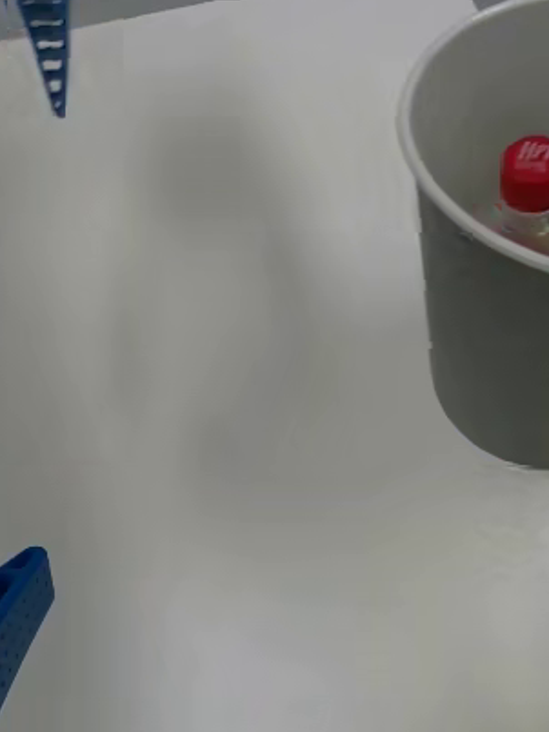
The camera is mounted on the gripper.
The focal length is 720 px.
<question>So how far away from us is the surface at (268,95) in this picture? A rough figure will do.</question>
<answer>It's roughly 74 centimetres from the lens.</answer>
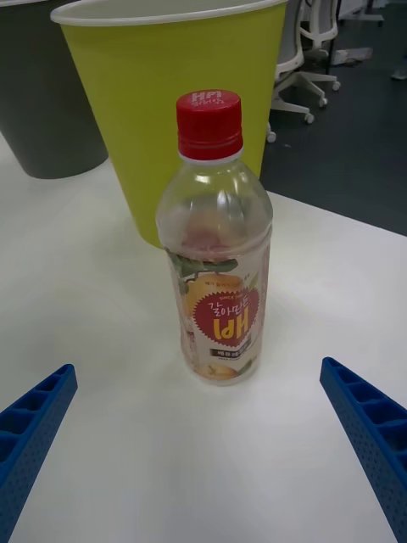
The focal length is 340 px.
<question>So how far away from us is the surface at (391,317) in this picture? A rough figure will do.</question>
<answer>It's roughly 31 centimetres from the lens.</answer>
